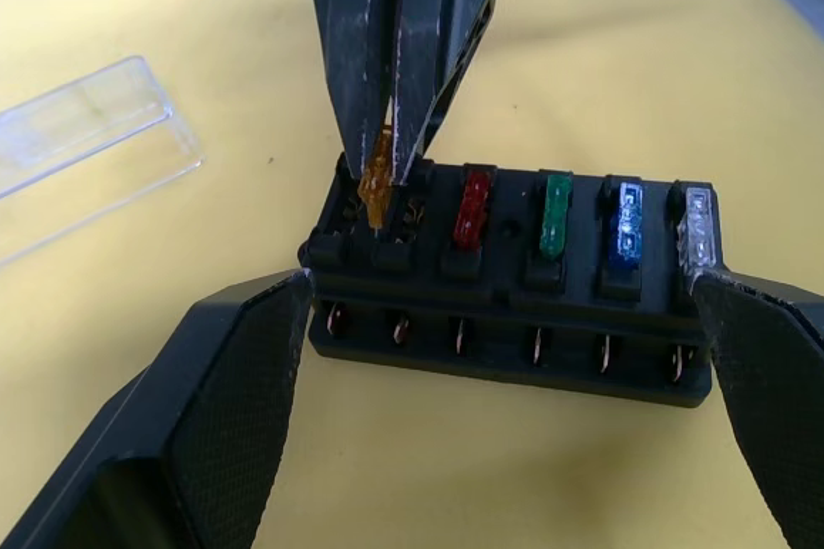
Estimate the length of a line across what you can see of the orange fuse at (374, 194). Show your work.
Physical size ≈ 1.8 cm
Edges: (374, 145), (374, 231)
Size in pixels = 231 - 145 = 86 px
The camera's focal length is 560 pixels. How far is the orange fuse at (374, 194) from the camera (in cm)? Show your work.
Depth = focal length * physical size / size in pixels = 560 * 1.8 / 86 = 11.7 cm
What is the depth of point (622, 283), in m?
0.112
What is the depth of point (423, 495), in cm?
12.1
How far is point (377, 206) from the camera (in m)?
0.116
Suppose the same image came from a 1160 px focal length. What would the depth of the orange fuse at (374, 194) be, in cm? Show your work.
Depth = focal length * physical size / size in pixels = 1160 * 1.8 / 86 = 24.3 cm
